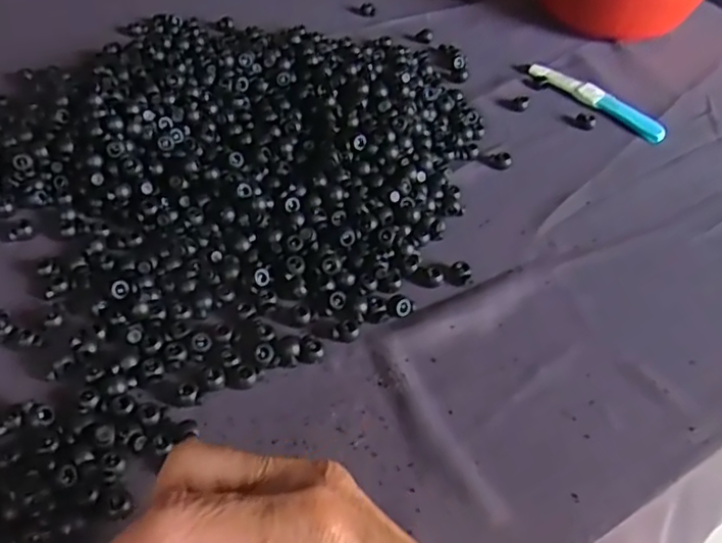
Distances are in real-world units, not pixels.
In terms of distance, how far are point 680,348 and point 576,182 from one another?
17.2cm

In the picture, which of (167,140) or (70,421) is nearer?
(70,421)

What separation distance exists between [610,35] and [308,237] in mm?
446

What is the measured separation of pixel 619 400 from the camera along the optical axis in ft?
1.42

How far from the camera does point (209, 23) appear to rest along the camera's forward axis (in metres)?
0.69

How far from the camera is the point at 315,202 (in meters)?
0.50

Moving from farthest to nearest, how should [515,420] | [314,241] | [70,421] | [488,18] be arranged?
[488,18]
[314,241]
[515,420]
[70,421]

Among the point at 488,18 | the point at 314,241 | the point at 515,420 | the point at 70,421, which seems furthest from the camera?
the point at 488,18

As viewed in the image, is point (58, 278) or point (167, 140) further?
point (167, 140)

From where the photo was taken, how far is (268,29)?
706mm

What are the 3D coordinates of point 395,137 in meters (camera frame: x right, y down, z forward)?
(0.027, -0.107, 0.535)

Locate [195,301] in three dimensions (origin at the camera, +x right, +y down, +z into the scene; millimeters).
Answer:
(-110, 20, 445)

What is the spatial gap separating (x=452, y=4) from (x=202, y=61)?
0.33m

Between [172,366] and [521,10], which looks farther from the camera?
[521,10]

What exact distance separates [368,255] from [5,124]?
1.060ft

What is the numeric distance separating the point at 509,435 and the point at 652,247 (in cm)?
21.6

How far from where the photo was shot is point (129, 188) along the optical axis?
488mm

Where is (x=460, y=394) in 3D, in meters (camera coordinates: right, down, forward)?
(0.063, 0.078, 0.426)

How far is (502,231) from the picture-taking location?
52.9 centimetres

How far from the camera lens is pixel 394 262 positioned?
483mm

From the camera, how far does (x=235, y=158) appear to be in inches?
20.26

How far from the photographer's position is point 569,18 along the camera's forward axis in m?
0.71

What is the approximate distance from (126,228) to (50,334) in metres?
0.10
